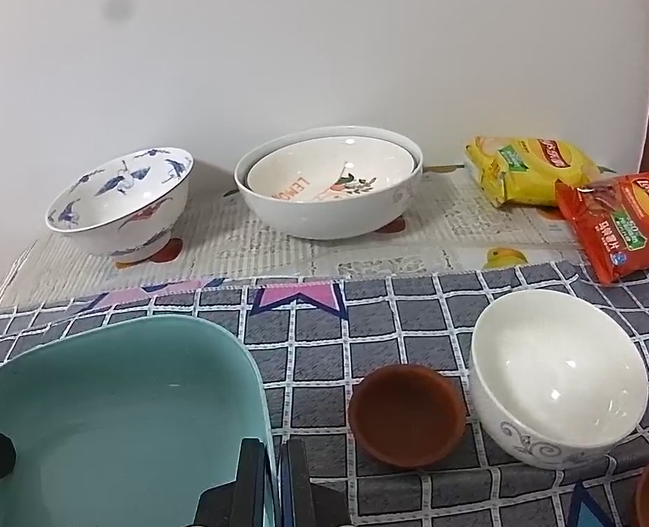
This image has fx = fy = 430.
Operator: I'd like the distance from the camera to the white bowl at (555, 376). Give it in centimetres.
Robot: 26.3 cm
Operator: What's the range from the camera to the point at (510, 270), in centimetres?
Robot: 37.2 cm
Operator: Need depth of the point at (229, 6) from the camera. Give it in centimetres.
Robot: 43.8 cm
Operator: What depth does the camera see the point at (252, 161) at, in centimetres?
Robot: 48.5 cm
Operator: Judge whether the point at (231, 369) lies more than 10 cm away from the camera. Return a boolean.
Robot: true
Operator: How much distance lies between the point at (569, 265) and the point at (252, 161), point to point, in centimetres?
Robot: 35.2 cm
